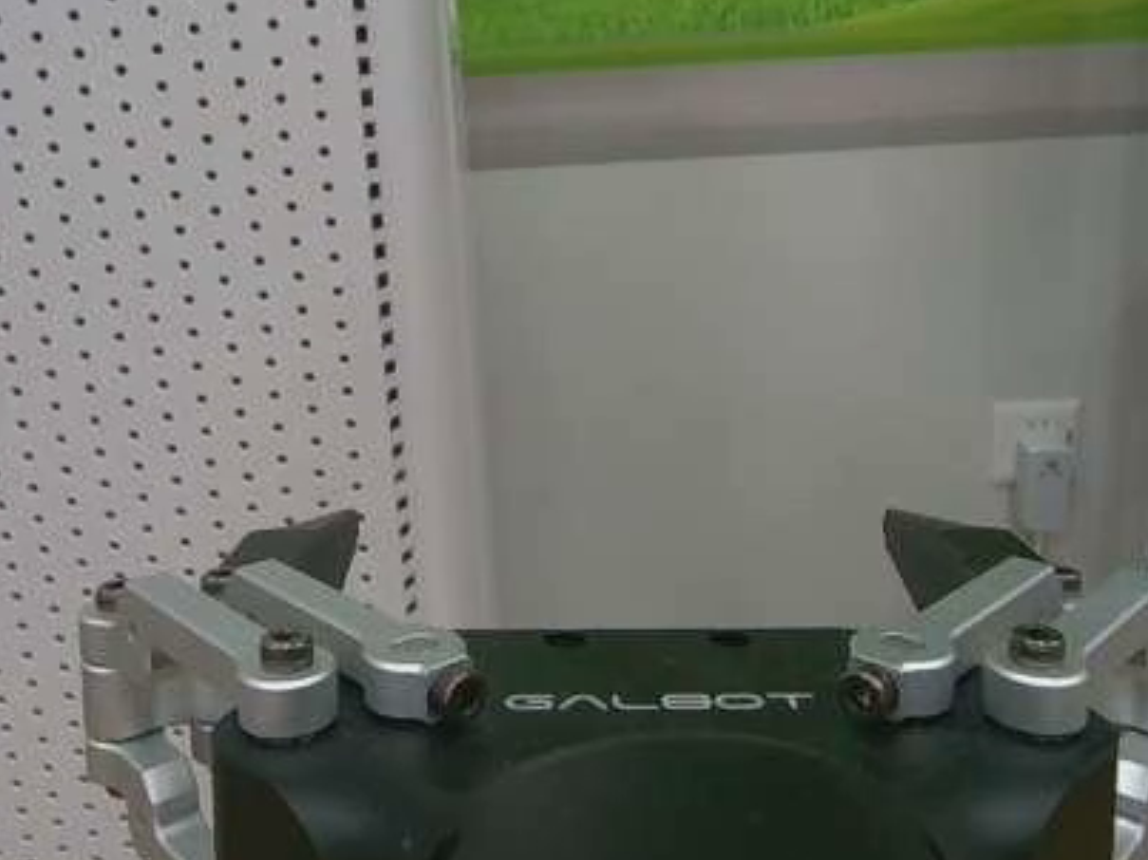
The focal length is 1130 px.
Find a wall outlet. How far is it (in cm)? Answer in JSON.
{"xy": [1021, 422], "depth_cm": 108.9}
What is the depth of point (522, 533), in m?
1.120
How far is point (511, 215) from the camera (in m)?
1.035
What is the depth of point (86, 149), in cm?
49.1
